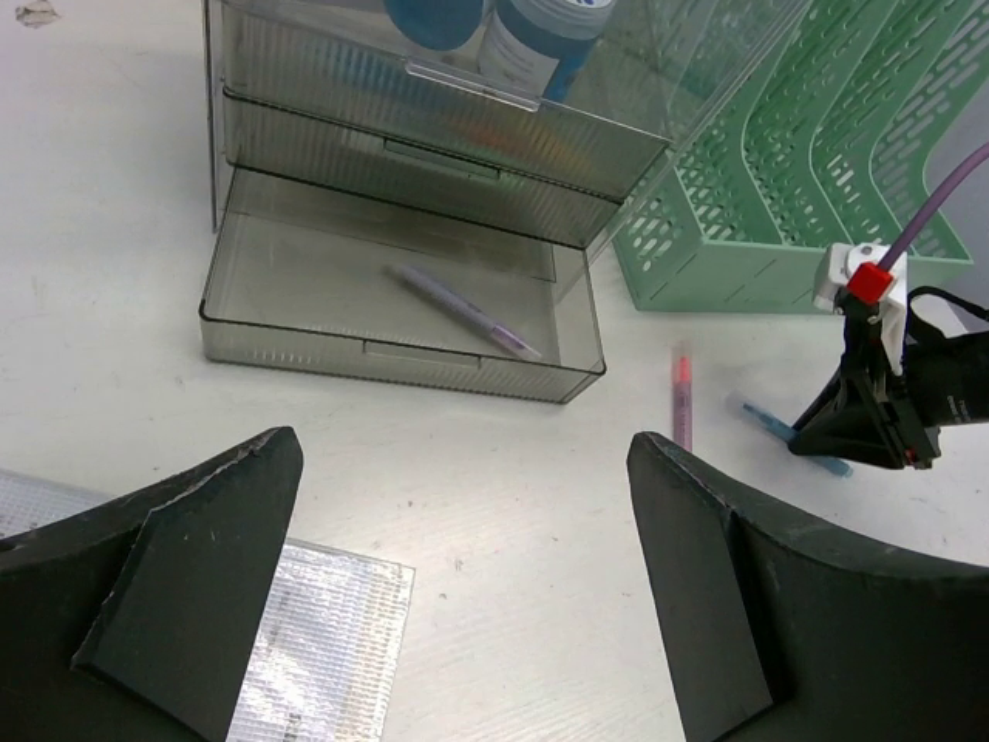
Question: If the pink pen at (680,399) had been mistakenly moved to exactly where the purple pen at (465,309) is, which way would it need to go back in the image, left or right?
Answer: Right

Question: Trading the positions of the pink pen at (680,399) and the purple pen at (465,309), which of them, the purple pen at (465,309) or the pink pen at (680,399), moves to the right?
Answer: The purple pen

